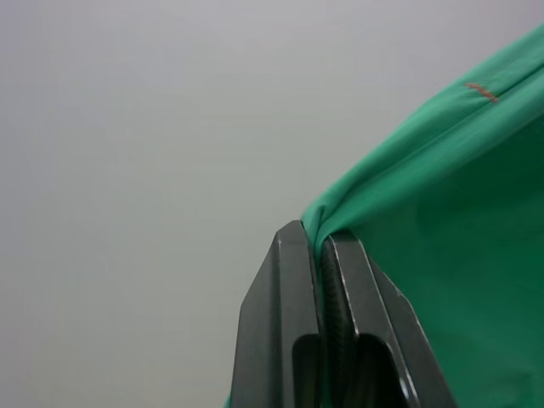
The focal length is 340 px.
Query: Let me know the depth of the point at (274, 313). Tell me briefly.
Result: The point at (274, 313) appears at a camera distance of 0.066 m.
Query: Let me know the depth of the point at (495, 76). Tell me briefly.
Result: The point at (495, 76) appears at a camera distance of 0.090 m.
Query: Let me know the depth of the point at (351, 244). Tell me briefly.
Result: The point at (351, 244) appears at a camera distance of 0.078 m.
